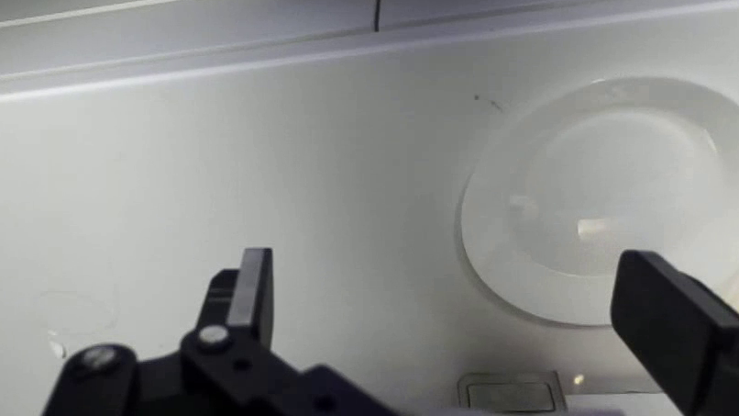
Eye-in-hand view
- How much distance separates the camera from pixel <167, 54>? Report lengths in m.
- Roughly 0.430 m.
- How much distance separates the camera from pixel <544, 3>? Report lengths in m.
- Roughly 0.403 m.
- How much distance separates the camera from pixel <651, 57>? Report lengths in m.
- Roughly 0.377 m.
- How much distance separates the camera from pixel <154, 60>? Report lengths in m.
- Roughly 0.426 m.
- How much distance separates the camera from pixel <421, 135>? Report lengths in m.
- Roughly 0.411 m.
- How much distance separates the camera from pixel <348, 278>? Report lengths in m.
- Roughly 0.479 m.
